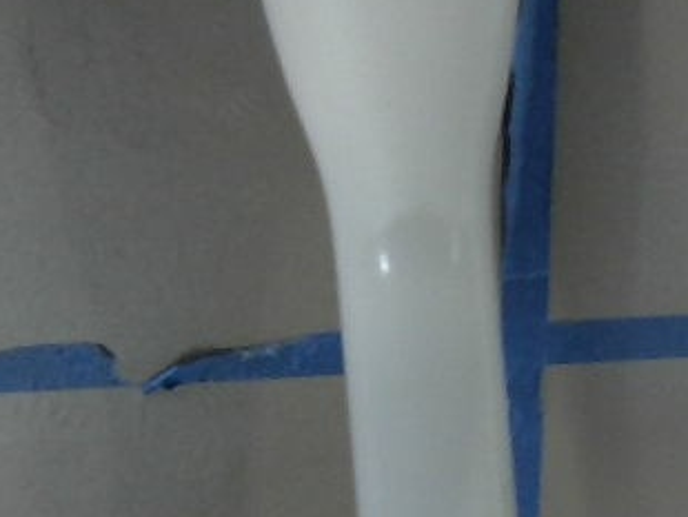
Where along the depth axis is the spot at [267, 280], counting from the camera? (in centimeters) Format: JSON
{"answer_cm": 20.5}
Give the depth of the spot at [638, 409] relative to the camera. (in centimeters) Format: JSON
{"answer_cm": 21.6}
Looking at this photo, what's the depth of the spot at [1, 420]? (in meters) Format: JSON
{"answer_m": 0.214}
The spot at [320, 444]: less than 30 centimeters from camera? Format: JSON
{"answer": true}
